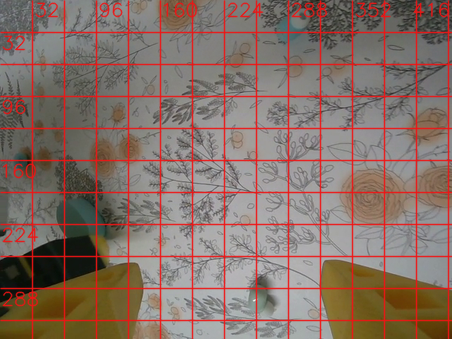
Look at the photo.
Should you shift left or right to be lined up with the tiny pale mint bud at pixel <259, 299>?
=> right
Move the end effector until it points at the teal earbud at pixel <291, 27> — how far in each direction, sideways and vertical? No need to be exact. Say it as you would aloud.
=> four centimetres right; eight centimetres up
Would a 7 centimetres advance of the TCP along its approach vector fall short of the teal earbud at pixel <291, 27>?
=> yep
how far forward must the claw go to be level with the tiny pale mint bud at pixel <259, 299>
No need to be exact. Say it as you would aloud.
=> nine centimetres
